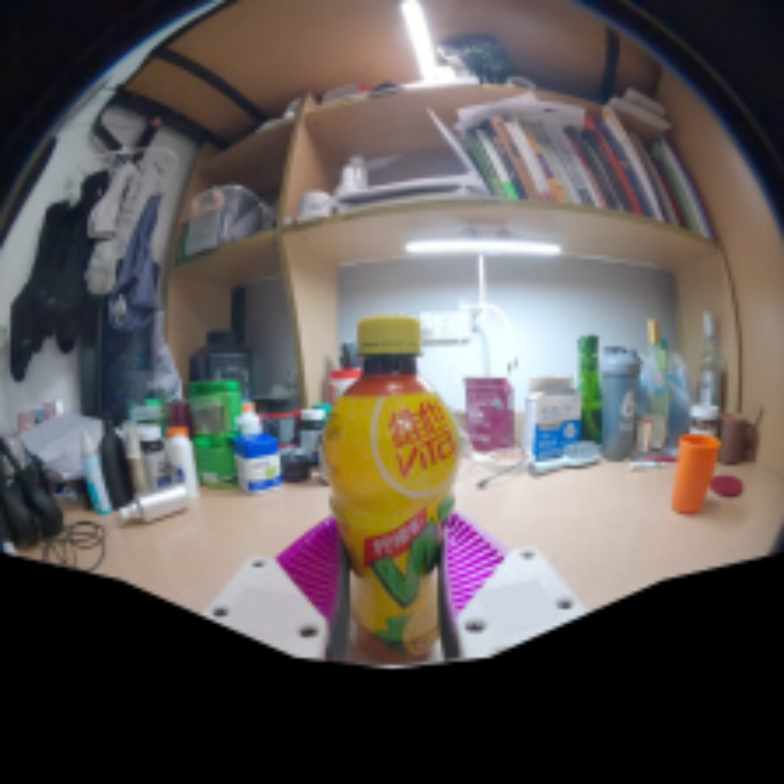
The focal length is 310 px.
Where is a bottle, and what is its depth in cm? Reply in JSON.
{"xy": [390, 446], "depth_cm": 9.5}
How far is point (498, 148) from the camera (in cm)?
43.3
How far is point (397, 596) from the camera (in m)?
0.107
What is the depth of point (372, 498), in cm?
9.6
